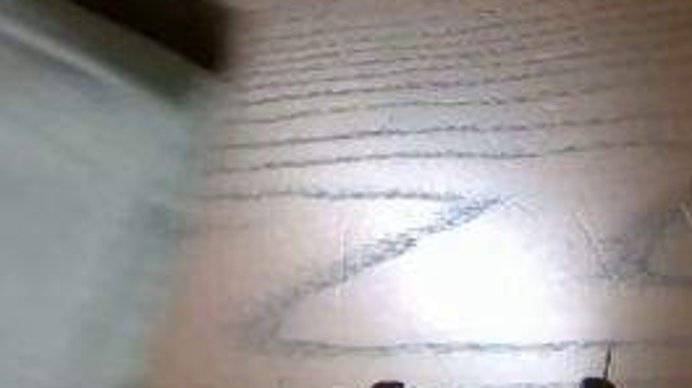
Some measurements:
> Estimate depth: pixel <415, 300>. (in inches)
12.3
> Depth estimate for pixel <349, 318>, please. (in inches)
12.6
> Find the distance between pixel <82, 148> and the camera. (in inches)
12.1
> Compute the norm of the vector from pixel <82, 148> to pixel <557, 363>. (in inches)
7.3
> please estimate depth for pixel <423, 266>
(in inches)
12.0
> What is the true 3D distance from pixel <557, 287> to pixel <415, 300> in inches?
2.0
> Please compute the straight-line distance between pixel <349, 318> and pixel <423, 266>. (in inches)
1.4
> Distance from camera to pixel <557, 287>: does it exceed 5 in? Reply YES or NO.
YES
